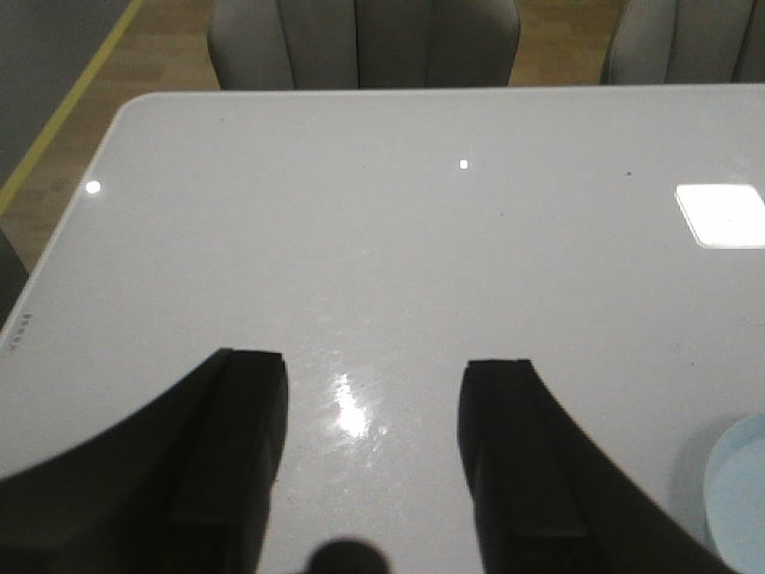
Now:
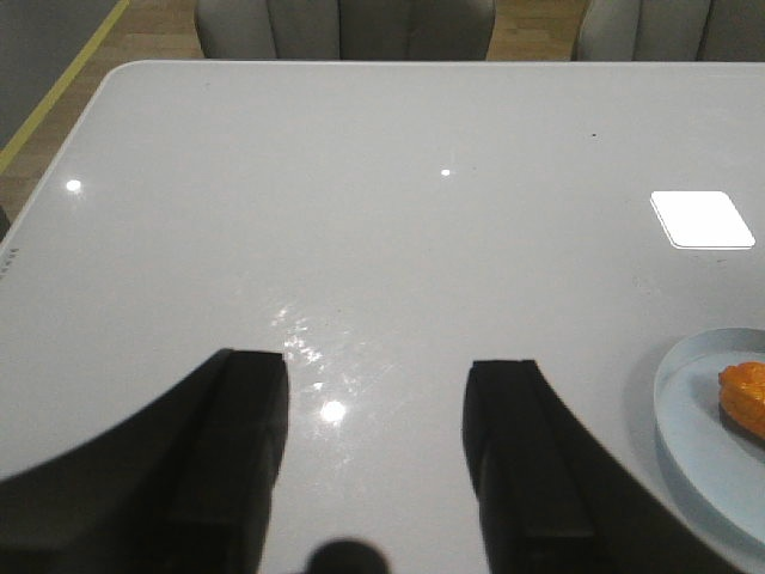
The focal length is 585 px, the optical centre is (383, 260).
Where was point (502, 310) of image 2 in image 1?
hidden
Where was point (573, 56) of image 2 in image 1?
[602, 75]
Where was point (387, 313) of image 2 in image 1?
[410, 388]
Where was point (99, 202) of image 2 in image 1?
[109, 258]
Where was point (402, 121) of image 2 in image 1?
[422, 158]
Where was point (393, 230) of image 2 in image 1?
[415, 287]
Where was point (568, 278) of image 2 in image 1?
[604, 344]
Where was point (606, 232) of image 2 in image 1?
[644, 289]
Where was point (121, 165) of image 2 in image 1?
[131, 214]
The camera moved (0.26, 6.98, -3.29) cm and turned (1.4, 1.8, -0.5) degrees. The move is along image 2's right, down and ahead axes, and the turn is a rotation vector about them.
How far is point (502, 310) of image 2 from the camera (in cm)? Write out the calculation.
Same point in image 1: hidden, so can't triangulate
Estimated depth: about 51.6 cm
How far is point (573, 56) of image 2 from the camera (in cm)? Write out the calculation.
Same point in image 1: (602, 75)
Lens distortion: small
Without the rotation = (602, 75) rotated by (-1.4, -1.8, 0.5) degrees = (581, 94)
Parallax in y = 94 - 56 = 38 px
Pixels from centre = 94 - 260 = -166 px
Depth = (focal length * move down - pixels from centre * move ahead) / parallax = (585 * 6.98 - (-166) * (-3.29)) / 38 = (4083.3 - 546.14) / 38 = 3537.16 / 38 = 93.1 cm
